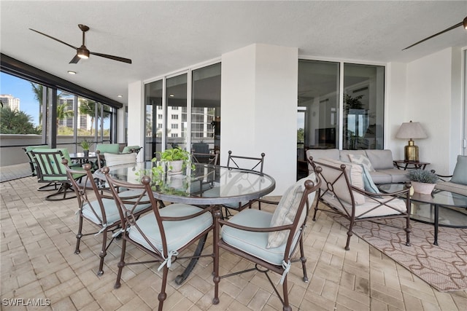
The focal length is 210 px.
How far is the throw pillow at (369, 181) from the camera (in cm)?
211.1
